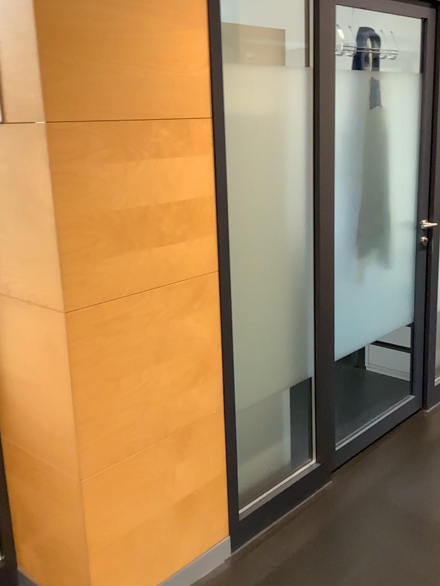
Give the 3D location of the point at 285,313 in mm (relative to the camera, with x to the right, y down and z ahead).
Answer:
(257, 79, 2607)

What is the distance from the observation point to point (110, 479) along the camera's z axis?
2.02m

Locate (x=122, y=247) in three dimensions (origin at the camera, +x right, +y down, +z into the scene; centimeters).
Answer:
(-28, -13, 192)

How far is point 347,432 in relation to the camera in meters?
3.29

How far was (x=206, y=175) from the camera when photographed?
83.8 inches

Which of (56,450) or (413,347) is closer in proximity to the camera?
(56,450)

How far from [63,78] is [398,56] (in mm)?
3126

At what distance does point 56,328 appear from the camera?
182 centimetres

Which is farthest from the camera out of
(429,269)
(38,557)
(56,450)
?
(429,269)

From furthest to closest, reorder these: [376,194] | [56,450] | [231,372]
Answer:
1. [376,194]
2. [231,372]
3. [56,450]

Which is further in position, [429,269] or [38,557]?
[429,269]

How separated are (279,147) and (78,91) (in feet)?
3.10

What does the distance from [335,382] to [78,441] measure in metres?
2.26

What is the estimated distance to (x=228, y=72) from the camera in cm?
236

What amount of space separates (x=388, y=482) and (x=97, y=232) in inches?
71.0

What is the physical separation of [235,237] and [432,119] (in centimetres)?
150

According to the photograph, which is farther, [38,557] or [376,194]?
[376,194]

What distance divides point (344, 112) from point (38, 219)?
1.55m

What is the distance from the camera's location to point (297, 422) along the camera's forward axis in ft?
11.0

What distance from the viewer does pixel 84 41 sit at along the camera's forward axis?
172 centimetres

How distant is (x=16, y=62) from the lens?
176cm

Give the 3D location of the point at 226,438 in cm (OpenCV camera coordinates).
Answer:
(2, 52, 240)

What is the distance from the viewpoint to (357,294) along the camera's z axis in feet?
10.1
